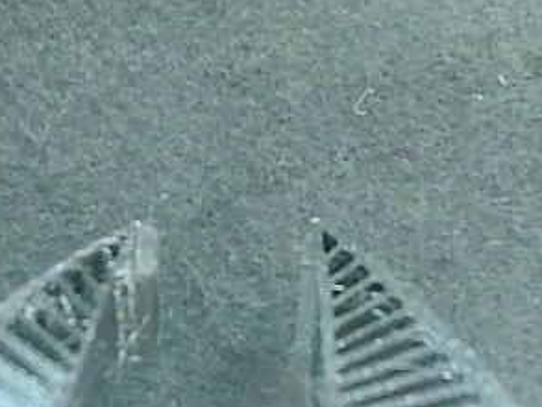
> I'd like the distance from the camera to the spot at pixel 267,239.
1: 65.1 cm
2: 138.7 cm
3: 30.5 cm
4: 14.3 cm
4
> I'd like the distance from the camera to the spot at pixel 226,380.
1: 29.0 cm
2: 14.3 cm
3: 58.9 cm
2
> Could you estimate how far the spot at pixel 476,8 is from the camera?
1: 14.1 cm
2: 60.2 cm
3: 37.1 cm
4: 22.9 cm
1
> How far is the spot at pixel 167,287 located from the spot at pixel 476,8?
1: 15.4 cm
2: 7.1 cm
2
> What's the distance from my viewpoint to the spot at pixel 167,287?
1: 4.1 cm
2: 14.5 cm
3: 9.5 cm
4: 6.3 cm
2
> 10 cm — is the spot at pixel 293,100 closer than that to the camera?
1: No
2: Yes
1
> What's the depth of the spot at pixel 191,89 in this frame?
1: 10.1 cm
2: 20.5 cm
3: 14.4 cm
3
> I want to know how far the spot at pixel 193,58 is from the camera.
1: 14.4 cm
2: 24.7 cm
1
